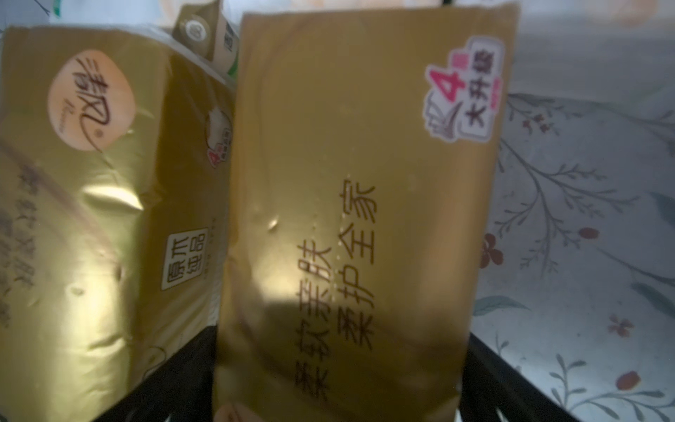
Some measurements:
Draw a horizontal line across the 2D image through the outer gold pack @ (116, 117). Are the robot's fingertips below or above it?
Below.
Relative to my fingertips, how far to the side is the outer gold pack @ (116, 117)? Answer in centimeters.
7.8 cm to the left.
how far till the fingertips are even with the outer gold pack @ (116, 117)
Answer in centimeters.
2.4 cm.
